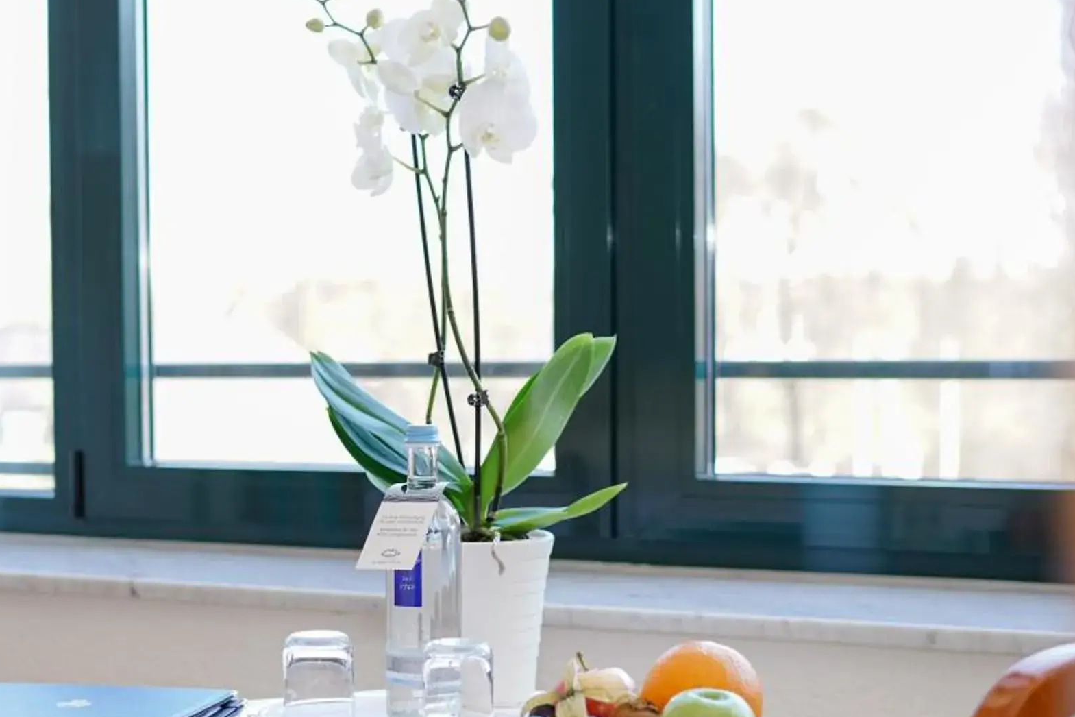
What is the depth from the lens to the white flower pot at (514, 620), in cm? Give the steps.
Edge pixels: (537, 530), (516, 710)
Real size parallel to the image plane ≈ 16.2 cm
Apparent size = sqrt((537 - 516)^2 + (710 - 530)^2) = 181 px
Focal length ≈ 1690 px
Distance = focal length * real size / apparent size = 1690 * 16.2 / 181 = 151.3 cm
